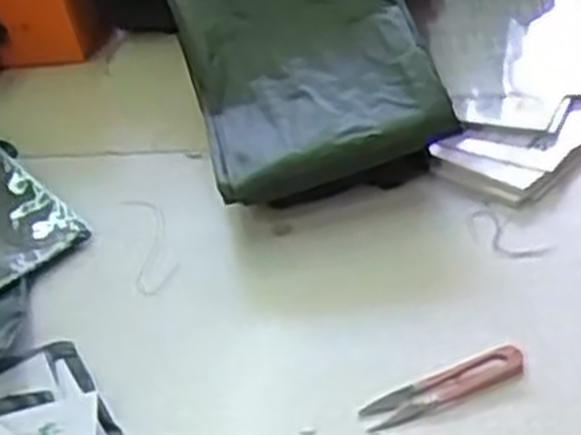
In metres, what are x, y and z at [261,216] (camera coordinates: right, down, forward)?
(-0.021, -0.001, 0.730)

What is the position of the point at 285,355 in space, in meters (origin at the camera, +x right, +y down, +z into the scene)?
(-0.003, 0.088, 0.633)

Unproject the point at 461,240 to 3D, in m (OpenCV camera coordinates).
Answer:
(0.123, 0.017, 0.702)

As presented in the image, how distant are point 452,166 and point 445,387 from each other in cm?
22.1

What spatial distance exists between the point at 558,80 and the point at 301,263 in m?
0.577

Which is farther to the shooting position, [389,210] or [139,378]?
[389,210]

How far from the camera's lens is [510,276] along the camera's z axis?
0.663m

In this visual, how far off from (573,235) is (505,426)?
0.190 m

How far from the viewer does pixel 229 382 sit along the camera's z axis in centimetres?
62.2

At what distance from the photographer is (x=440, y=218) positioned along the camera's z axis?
72.3cm

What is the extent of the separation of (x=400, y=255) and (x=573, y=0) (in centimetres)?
57.3

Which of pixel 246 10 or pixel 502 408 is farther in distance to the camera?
pixel 246 10

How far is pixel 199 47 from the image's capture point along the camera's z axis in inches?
33.04

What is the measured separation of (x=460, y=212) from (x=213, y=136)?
205mm

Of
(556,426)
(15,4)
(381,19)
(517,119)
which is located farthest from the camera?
(517,119)

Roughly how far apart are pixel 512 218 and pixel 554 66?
495 millimetres

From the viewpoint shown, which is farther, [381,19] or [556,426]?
[381,19]

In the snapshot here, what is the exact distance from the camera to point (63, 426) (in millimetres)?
587

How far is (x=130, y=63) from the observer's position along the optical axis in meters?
0.933

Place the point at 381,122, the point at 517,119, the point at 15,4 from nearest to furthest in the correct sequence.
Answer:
the point at 381,122 → the point at 15,4 → the point at 517,119

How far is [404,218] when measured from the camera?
73.1 centimetres

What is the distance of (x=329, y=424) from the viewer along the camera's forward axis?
58.1 centimetres

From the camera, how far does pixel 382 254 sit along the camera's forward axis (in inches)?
27.84
